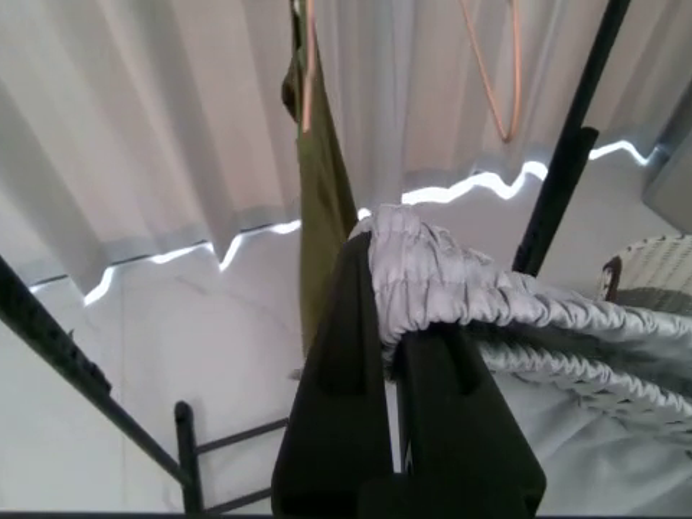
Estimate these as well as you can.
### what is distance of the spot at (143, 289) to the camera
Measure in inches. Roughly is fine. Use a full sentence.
Looking through the camera, the spot at (143, 289) is about 55 inches away.

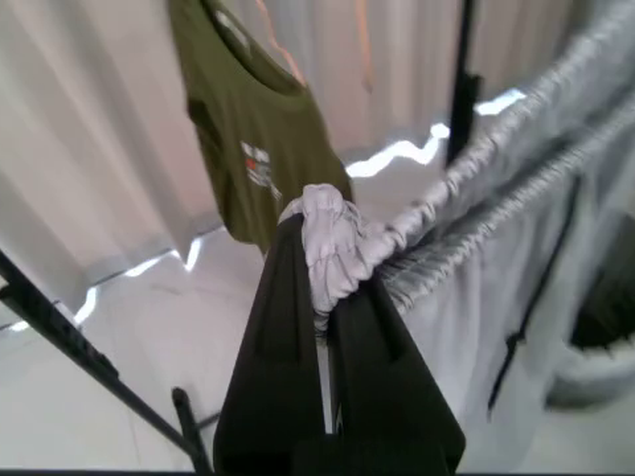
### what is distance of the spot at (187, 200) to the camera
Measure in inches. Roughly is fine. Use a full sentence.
Looking through the camera, the spot at (187, 200) is about 56 inches away.

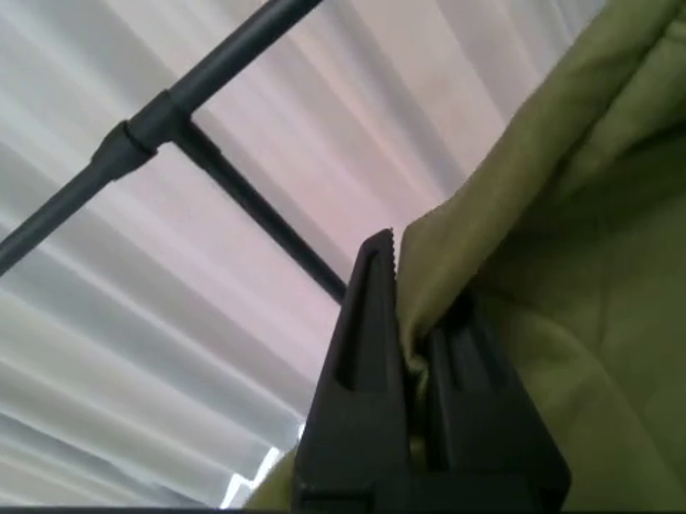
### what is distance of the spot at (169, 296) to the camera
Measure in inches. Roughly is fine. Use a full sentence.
Looking through the camera, the spot at (169, 296) is about 50 inches away.

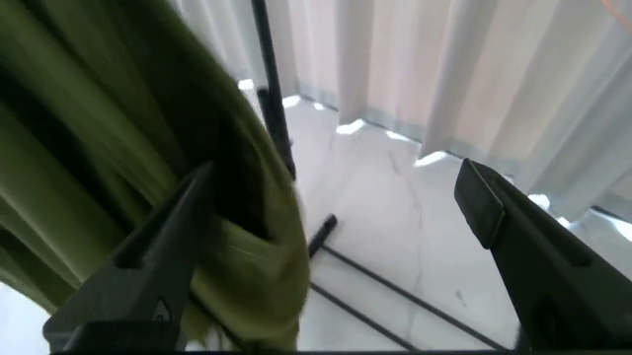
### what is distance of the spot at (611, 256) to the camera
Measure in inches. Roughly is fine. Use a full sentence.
Looking through the camera, the spot at (611, 256) is about 43 inches away.

